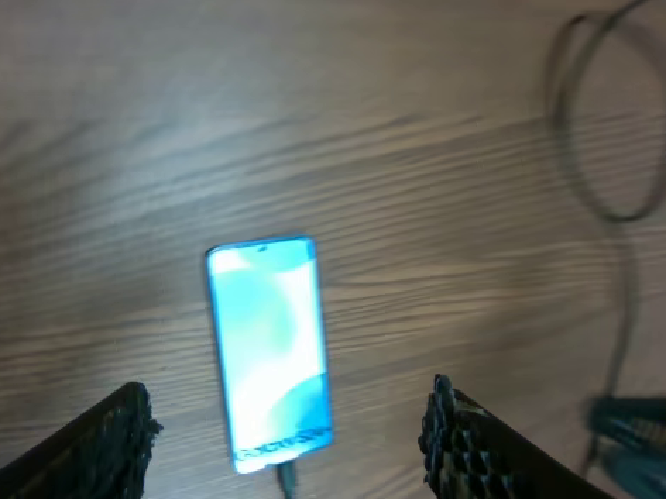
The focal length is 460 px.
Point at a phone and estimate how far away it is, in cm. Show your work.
Pixel: (261, 271)
Endpoints: (258, 239), (287, 460)
Span in the image = sqrt((287 - 258)^2 + (460 - 239)^2) = 223 px
Real span ≈ 15.9 cm
Depth = focal length * real span / span in the image = 460 * 15.9 / 223 = 32.8 cm
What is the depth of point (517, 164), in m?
0.399
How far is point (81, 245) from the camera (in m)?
0.273
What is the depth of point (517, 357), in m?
0.416
